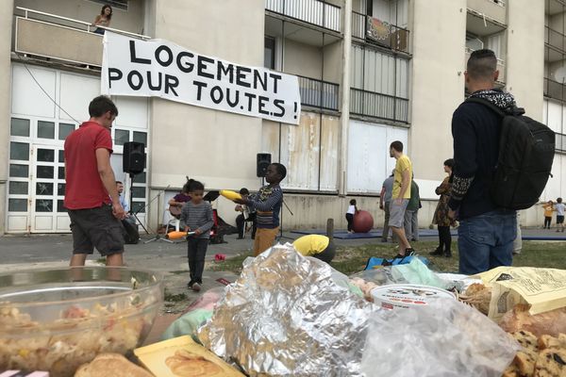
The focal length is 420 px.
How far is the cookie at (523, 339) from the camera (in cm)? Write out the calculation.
Opposite edges: (511, 333), (538, 350)
Real size ≈ 9.6 cm
Size in the image = √((538 - 511)² + (350 - 333)²) = 32 px
Depth = focal length × real size / size in the image = 420 × 9.6 / 32 = 126.0 cm
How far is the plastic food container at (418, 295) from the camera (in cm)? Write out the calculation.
Opposite edges: (370, 297), (453, 293)
Real size ≈ 29.3 cm
Size in the image = √((453 - 370)² + (297 - 293)²) = 83 px
Depth = focal length × real size / size in the image = 420 × 29.3 / 83 = 148.3 cm
